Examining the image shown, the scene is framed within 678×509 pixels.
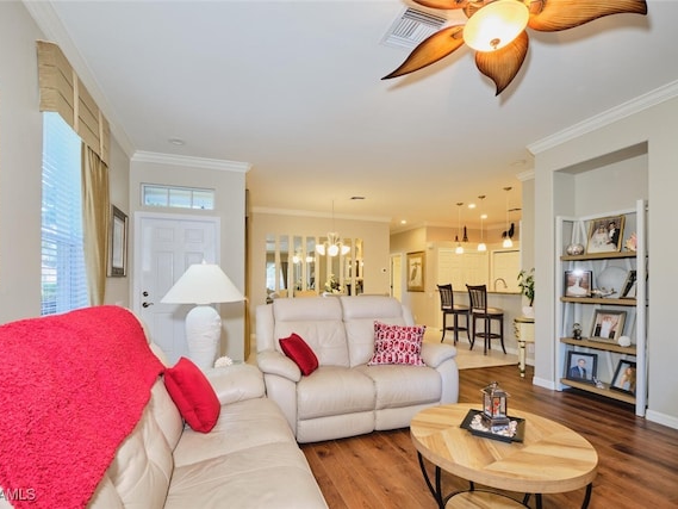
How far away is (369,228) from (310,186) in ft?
9.30

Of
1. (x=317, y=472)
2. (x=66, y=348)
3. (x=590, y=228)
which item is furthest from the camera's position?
(x=590, y=228)

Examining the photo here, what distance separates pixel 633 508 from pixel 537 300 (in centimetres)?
233

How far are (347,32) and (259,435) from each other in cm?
227

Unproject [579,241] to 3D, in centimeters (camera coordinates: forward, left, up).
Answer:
(379, -253, 14)

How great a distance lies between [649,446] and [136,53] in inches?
172

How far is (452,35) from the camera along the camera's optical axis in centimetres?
191

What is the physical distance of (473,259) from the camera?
8.93 meters

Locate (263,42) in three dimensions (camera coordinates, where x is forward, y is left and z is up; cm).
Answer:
(223, 47, 133)

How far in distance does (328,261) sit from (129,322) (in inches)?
241

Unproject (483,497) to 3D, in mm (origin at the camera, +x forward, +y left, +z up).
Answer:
(1875, -752, -1269)

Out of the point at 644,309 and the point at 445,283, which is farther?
the point at 445,283

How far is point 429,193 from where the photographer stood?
6050 millimetres

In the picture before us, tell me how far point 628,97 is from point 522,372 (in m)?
3.05

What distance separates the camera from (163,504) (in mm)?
1201

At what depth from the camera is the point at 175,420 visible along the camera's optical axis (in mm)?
1708

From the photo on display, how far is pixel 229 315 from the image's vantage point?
15.1 ft

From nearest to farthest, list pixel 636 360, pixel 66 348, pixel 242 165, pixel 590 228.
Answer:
pixel 66 348 → pixel 636 360 → pixel 590 228 → pixel 242 165

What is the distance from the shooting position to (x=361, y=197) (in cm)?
637

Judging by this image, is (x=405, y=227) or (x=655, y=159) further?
(x=405, y=227)

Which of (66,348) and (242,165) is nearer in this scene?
(66,348)

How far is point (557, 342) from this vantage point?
373cm

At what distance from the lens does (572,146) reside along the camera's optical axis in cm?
357
